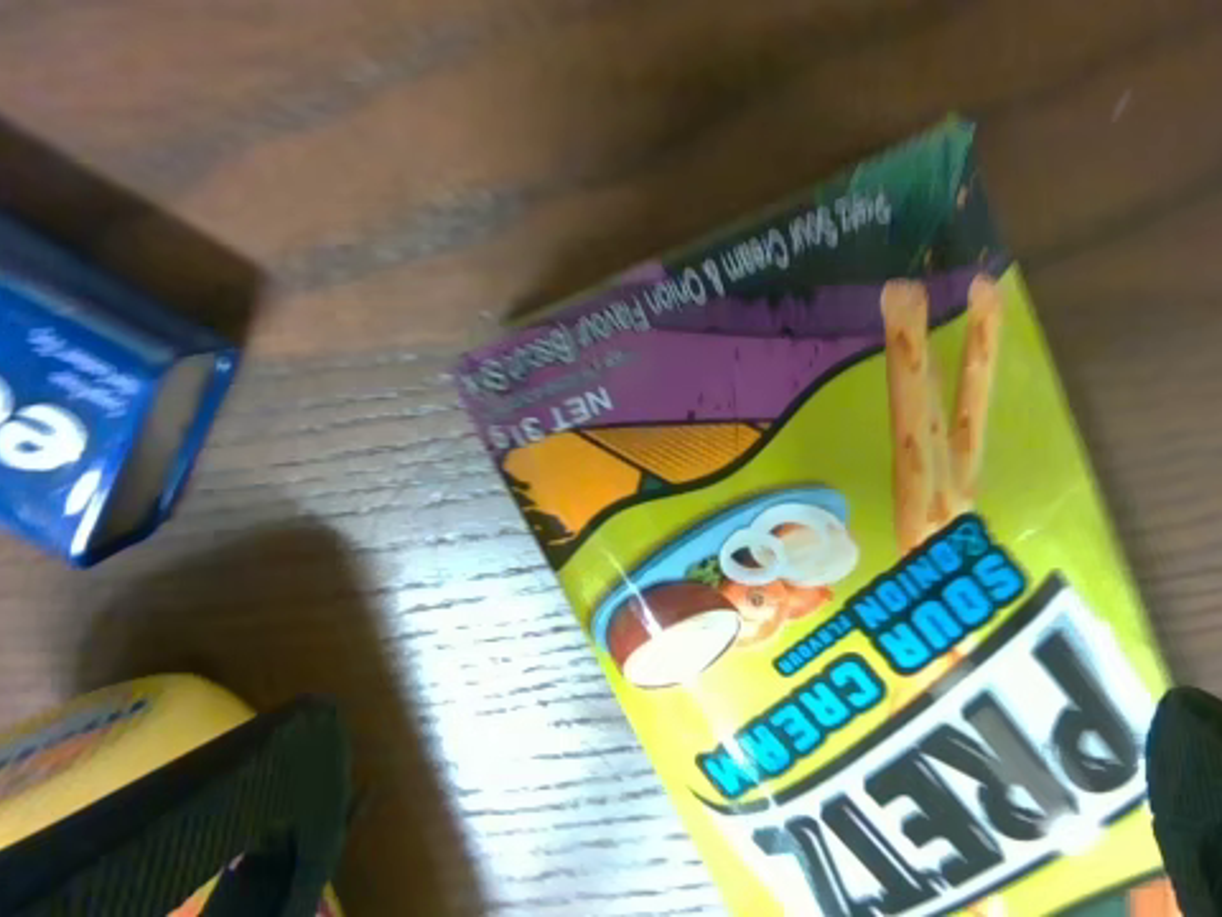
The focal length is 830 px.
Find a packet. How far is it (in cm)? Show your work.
Pixel: (775, 421)
Edges: (608, 677), (1097, 504)
Size in pixels = sqrt((1097 - 608)**2 + (677 - 504)**2) = 519 px
True size ~ 7.3 cm
Distance = focal length * true size / size in pixels = 830 * 7.3 / 519 = 11.7 cm
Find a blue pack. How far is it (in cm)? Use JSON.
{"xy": [77, 380], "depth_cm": 11.8}
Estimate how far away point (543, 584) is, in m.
0.15
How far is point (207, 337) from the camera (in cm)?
13.3
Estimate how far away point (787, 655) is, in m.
0.11
